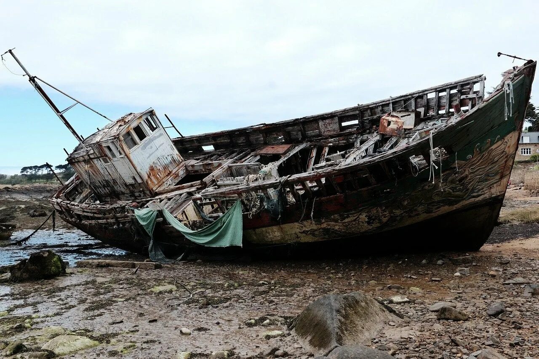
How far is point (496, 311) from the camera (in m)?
5.250
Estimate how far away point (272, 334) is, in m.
5.328
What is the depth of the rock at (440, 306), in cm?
568.4
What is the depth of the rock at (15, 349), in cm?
522.1
